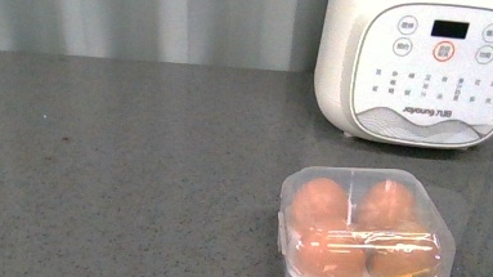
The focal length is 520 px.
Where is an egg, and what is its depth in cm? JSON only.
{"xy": [388, 205], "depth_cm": 34.2}
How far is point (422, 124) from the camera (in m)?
0.504
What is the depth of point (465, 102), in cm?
48.8
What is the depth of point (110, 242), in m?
0.381
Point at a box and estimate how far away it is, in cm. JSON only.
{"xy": [364, 240], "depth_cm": 30.0}
